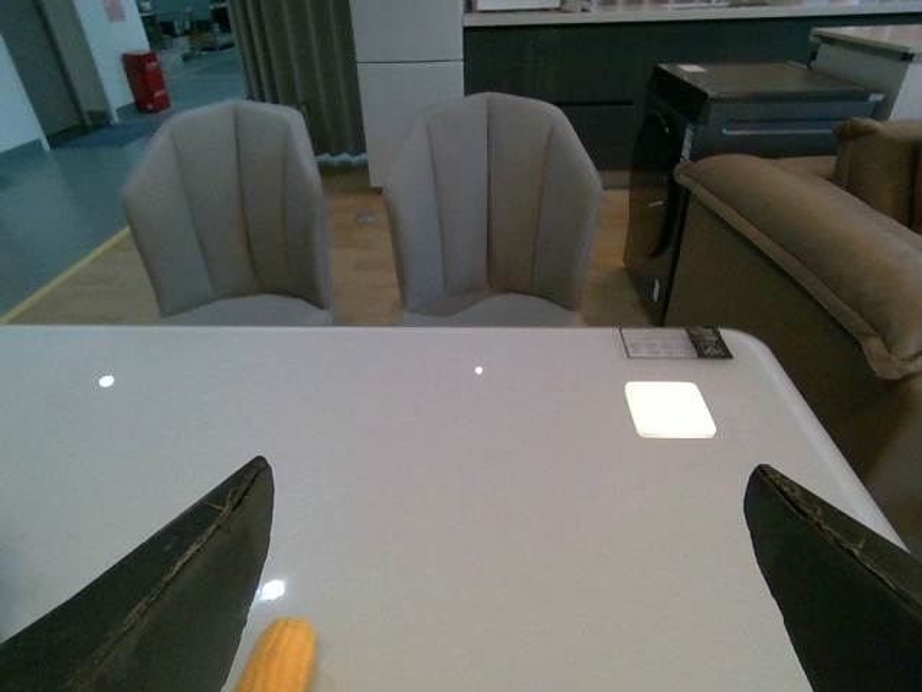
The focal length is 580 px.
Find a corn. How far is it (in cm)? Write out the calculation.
Location: (277, 656)
Edge pixels: (249, 654), (314, 654)
Size in the image = 314 - 249 = 65 px
Physical size ≈ 4.4 cm
Depth = focal length × physical size / size in the image = 580 × 4.4 / 65 = 39.3 cm
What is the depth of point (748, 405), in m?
0.686
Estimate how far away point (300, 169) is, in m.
1.142
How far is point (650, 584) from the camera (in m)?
0.481
